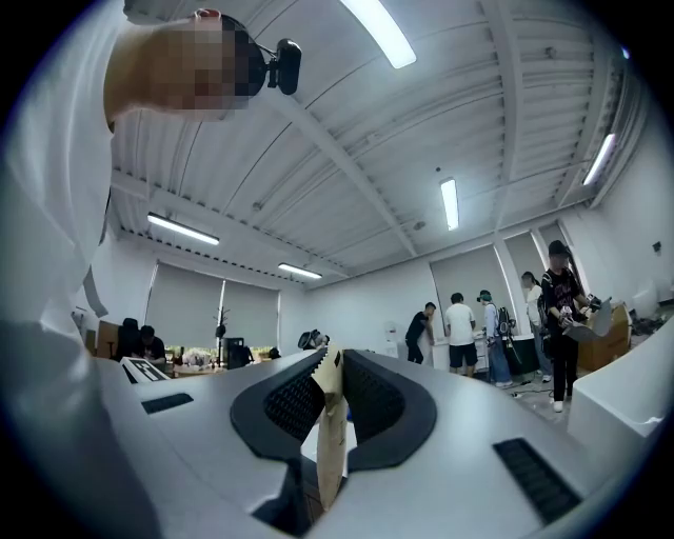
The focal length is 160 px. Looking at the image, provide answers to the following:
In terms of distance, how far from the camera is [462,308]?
2.154m

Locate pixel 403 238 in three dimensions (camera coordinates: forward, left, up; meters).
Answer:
(2.820, -1.237, 0.628)

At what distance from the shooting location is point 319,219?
2.482m

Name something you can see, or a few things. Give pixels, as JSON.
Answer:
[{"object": "paper-wrapped toothbrush", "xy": [329, 426]}]

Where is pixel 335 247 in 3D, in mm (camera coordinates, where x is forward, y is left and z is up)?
(3386, 58, 515)

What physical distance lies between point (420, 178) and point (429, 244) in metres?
1.946

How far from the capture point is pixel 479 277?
2.724 meters

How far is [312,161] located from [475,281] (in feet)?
12.253

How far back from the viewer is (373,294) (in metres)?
4.043

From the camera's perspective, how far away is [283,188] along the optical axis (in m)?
1.851

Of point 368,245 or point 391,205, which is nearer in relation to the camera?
point 391,205

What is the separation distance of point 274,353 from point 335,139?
4858mm

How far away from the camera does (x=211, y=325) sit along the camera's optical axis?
3.066 meters

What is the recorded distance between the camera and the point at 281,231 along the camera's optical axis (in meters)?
2.672

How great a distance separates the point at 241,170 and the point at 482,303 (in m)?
3.859

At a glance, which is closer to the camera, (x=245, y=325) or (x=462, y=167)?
(x=462, y=167)

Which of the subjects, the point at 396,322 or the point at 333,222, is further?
the point at 396,322

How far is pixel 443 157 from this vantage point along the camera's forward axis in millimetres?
1444
